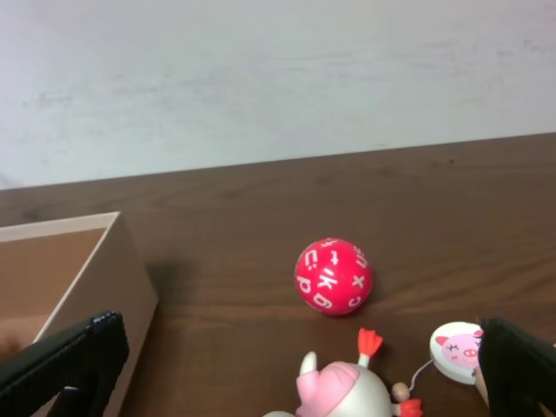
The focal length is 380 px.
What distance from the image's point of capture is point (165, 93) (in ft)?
1.891

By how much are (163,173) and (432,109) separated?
0.445m

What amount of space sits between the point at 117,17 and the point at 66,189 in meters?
0.293

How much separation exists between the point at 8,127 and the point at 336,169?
53.1 centimetres

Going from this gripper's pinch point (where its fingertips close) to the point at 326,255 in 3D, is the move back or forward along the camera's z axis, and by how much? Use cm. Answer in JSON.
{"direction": "forward", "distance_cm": 19.4}

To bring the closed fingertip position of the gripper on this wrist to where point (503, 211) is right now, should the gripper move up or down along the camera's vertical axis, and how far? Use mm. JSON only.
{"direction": "up", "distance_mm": 31}

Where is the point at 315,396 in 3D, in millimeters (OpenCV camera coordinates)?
(21, 104, 207)

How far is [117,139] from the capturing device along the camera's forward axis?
62.1 cm

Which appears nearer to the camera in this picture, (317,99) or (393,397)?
(393,397)

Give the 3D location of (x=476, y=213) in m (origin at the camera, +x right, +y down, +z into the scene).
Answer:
(0.222, 0.006, 0.407)

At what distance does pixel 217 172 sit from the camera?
2.006 ft

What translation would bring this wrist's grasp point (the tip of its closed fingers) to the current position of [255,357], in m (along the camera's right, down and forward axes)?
(-0.022, 0.082, 0.200)

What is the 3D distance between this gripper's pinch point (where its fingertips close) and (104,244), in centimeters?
23.3

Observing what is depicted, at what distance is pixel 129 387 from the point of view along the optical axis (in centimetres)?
29.2

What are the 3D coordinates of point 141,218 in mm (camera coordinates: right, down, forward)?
(-184, 13, 520)

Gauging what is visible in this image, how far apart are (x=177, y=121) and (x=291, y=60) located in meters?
0.200

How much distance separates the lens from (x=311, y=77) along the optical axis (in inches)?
21.56

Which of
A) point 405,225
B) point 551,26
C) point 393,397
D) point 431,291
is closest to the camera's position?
point 393,397

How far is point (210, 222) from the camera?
48.2cm

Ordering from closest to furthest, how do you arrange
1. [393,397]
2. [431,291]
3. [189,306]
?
1. [393,397]
2. [431,291]
3. [189,306]

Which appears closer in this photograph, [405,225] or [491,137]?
[405,225]

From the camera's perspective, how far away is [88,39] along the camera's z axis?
0.544 m

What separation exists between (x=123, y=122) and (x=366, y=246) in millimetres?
436

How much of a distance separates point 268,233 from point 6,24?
47.9 centimetres

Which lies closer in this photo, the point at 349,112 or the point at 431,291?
the point at 431,291

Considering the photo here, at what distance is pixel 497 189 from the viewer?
0.444 m

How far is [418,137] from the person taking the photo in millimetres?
582
